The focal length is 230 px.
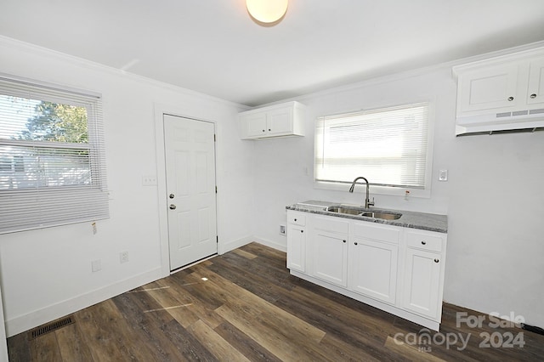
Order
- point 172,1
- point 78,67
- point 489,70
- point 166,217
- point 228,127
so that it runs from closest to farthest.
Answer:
1. point 172,1
2. point 489,70
3. point 78,67
4. point 166,217
5. point 228,127

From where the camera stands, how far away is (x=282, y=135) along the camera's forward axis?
327 cm

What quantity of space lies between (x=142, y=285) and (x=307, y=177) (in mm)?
2539

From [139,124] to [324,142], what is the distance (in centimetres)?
233

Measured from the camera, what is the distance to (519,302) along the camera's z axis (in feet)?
6.65

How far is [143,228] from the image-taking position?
8.87 feet

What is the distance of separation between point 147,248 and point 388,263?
2.70m

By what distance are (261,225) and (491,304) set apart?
2972 millimetres

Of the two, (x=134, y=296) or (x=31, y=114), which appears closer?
(x=31, y=114)

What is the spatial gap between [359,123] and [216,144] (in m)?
2.04

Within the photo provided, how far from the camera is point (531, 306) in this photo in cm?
198

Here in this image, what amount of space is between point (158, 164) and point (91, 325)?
67.2 inches

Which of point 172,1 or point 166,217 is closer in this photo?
point 172,1

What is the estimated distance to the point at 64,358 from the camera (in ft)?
5.63

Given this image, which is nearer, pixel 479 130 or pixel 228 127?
pixel 479 130

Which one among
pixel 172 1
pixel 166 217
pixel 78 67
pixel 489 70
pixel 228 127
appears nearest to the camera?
pixel 172 1

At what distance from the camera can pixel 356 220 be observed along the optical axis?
2340 mm

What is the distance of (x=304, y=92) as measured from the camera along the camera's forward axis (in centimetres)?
319

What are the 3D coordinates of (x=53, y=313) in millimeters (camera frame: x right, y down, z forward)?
(-2037, 1235, 2111)

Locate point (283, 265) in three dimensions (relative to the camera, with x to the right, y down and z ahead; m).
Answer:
(0.16, 1.20, 3.21)

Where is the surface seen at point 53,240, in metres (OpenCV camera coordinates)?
(-2.02, 0.55, 2.10)

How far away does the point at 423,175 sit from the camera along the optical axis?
8.00 ft

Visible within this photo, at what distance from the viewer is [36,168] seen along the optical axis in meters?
1.97
